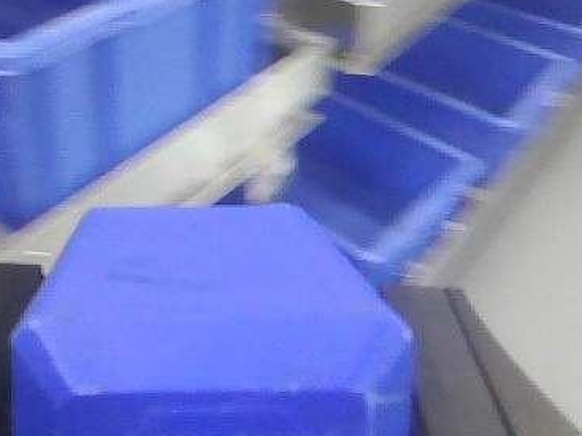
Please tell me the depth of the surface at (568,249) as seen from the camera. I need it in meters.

1.87

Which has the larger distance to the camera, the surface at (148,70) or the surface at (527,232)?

surface at (527,232)

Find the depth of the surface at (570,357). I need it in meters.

1.59

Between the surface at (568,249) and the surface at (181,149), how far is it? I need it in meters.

1.37

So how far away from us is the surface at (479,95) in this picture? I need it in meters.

1.75

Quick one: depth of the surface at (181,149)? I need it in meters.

0.71

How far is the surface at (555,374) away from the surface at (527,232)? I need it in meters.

0.47

